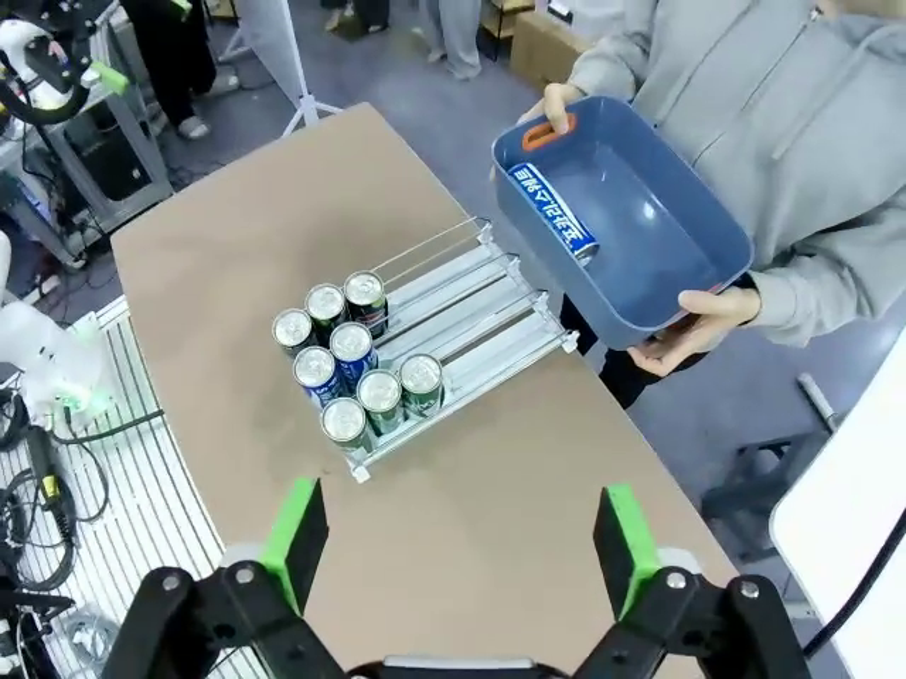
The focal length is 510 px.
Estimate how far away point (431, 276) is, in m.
0.797
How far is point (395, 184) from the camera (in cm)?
87.3
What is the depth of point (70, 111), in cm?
29.8
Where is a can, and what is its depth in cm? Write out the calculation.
Position in the image: (378, 392)
Edges: (365, 409), (402, 390)
Size in the image = sqrt((402 - 365)^2 + (409 - 390)^2) = 42 px
Real size: about 4.7 cm
Distance from the camera = focal length * real size / size in the image = 510 * 4.7 / 42 = 57.1 cm
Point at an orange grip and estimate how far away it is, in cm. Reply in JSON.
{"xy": [540, 135], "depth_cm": 57.7}
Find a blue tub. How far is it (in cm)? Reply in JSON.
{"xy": [668, 236], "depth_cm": 58.7}
